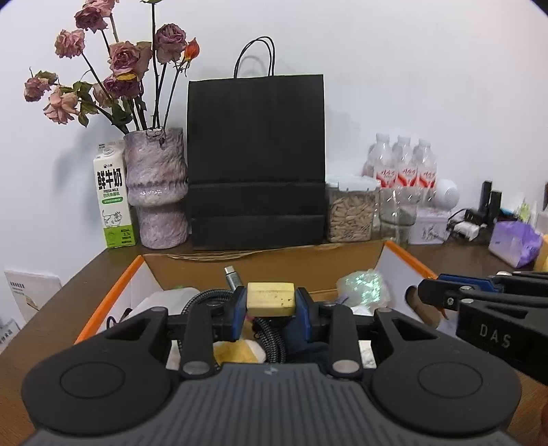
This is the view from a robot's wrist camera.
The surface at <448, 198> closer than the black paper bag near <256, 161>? No
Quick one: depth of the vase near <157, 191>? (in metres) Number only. 0.450
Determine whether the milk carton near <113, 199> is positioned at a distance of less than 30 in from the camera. Yes
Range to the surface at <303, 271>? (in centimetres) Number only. 33.0
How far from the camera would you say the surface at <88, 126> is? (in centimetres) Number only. 50.5
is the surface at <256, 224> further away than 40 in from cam No
